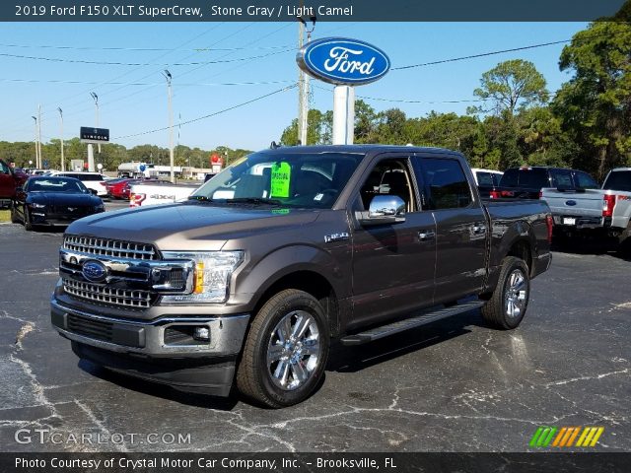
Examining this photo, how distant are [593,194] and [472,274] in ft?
28.5

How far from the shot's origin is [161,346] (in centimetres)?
385

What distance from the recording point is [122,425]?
157 inches

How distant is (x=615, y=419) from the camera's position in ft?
14.3

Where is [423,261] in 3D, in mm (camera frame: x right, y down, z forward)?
(974, 227, 5457)

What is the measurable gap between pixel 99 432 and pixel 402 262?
2.72 metres

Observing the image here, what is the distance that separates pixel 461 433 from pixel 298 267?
5.14 ft

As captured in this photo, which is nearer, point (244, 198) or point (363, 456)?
point (363, 456)

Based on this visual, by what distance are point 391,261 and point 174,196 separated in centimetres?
691

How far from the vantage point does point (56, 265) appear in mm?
10805

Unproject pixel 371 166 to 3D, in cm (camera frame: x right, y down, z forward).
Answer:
(48, -60, 516)

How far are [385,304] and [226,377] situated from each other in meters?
1.69

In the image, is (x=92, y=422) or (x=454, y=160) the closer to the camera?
(x=92, y=422)

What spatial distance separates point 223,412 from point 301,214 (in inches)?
60.4

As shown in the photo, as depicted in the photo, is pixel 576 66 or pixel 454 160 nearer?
pixel 454 160

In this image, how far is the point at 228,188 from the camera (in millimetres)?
5461

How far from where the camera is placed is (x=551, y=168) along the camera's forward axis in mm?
16484

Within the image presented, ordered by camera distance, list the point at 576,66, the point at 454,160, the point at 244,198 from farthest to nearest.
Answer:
the point at 576,66
the point at 454,160
the point at 244,198

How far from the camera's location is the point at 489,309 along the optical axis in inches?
267

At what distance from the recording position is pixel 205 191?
18.5ft

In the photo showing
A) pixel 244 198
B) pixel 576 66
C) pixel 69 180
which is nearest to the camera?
pixel 244 198

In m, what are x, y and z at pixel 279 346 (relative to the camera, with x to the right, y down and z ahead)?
(-0.26, 0.78, 4.30)

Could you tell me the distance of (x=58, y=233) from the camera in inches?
650
